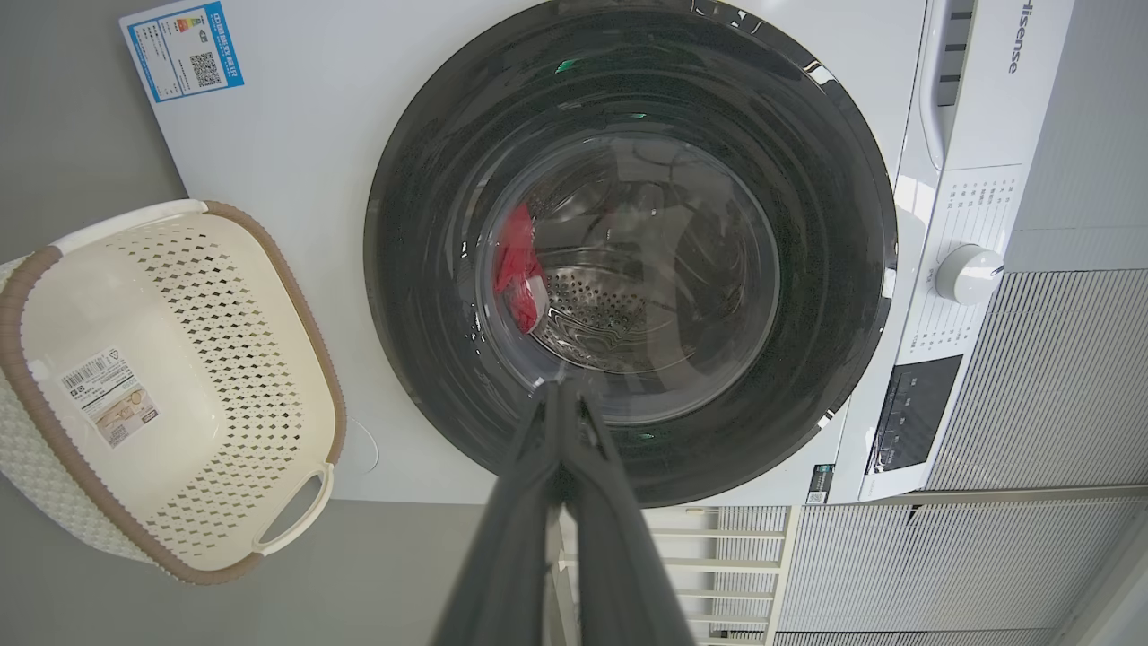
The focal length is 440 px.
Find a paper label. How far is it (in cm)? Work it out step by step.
Pixel: (101, 384)
Opposite edges: (85, 361), (136, 431)
Apparent size = √((136 - 85)² + (431 - 361)²) = 87 px
Actual size ≈ 7.2 cm
Distance from the camera = focal length · actual size / apparent size = 440 · 7.2 / 87 = 36.4 cm
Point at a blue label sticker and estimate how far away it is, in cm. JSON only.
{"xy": [181, 41], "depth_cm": 34.8}
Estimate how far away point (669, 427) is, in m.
0.457
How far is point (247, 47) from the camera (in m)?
0.346
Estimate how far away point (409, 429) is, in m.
0.510
